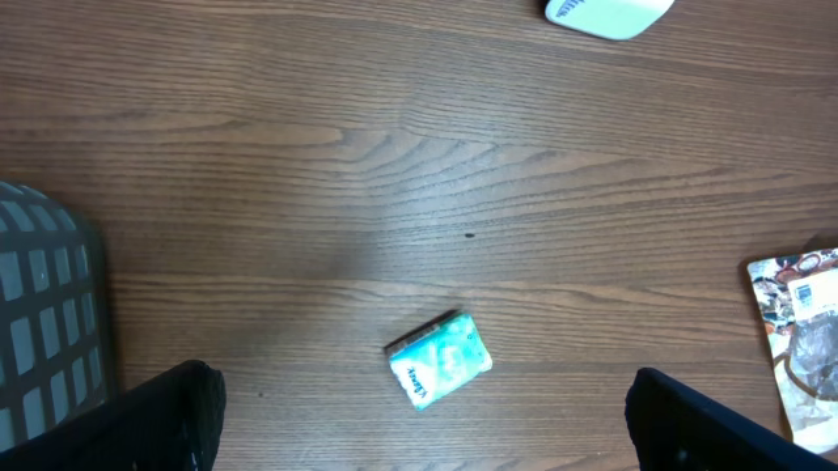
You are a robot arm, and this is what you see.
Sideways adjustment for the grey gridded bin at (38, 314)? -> Left by 7.9 inches.
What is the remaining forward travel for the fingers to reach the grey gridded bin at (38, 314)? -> 4.3 inches.
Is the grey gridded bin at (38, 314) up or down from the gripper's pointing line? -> Down.
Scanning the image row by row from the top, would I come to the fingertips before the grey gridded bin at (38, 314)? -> No.
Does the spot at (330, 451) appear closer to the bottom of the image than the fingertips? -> Yes.
